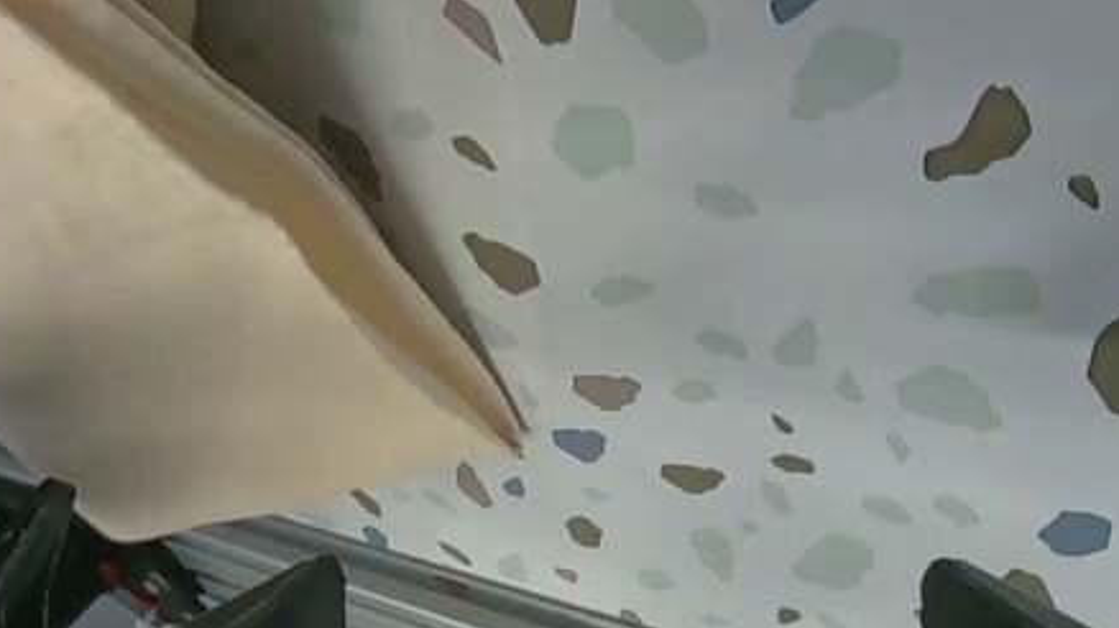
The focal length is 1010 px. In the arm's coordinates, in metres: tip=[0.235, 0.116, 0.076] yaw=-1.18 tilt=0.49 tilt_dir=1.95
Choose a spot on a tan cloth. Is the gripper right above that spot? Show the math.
Tan cloth: at (113, 256)
Where the gripper would land: (809, 306)
Error right in the image ≈ -0.125 m
Error up in the image ≈ 0.003 m
Image right, in the arm's axes = (cos(yaw), sin(yaw)) = (cos(-1.18), sin(-1.18)) = (0.381, -0.925)
Image up, in the arm's axes = (-sin(yaw), cos(yaw)) = (0.925, 0.381)
Move = error right × image right + error up × image up = -0.125 × (0.381, -0.925) + 0.003 × (0.925, 0.381) = (-0.045, 0.117) m
Goal = tip + move = (0.235, 0.116) + (-0.045, 0.117) = (0.190, 0.233) m
Length of the move = √((-0.045)² + 0.117²) = 0.125 m
Lined up (within 0.02 m)? 0.125 ≥ 0.02, so no
